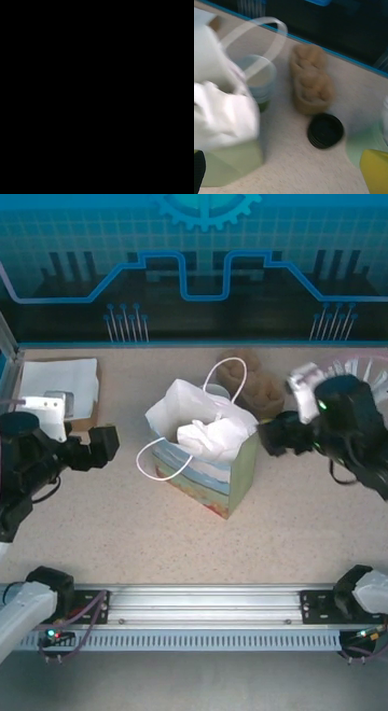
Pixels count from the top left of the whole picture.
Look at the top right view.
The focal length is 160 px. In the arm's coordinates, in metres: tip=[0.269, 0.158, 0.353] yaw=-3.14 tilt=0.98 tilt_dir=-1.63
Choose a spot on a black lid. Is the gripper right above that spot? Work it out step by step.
Black lid: at (325, 130)
Going straight down, the gripper lands at: (268, 181)
Gap right in the image: about 0.148 m
Gap up in the image: about 0.120 m
Image right, in the arm's axes = (cos(yaw), sin(yaw)) = (cos(-3.14), sin(-3.14)) = (-1.000, -0.002)
Image up, in the arm's axes = (-sin(yaw), cos(yaw)) = (0.002, -1.000)
Move = gap right * image right + gap up * image up = 0.148 * (-1.000, -0.002) + 0.120 * (0.002, -1.000) = (-0.148, -0.120) m
Goal = tip + move = (0.269, 0.158) + (-0.148, -0.120) = (0.121, 0.038) m
Length of the move = sqrt((-0.148)^2 + (-0.120)^2) = 0.191 m
Lined up (within 0.02 m)? 0.191 >= 0.02, so no
